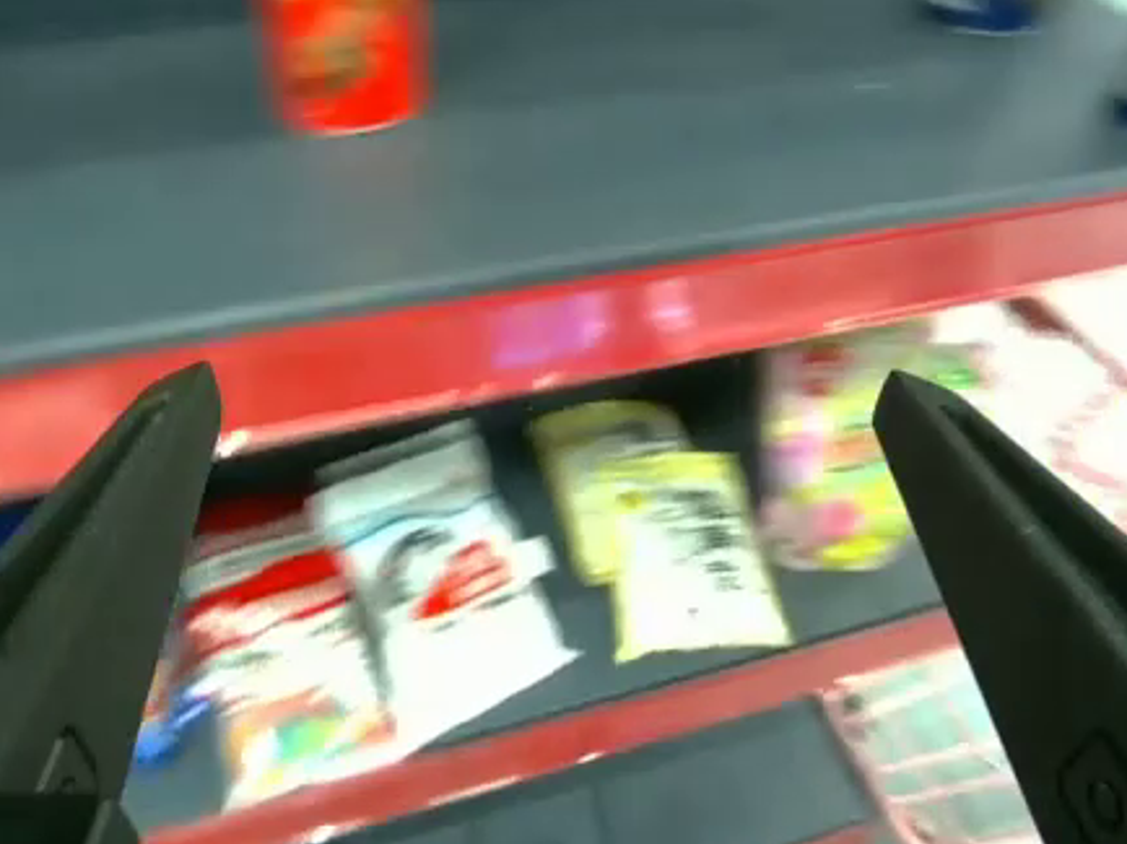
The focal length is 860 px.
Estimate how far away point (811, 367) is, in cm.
65.1
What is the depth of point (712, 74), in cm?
47.3
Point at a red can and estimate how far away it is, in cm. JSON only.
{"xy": [341, 37], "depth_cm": 39.6}
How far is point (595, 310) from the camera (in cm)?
34.8
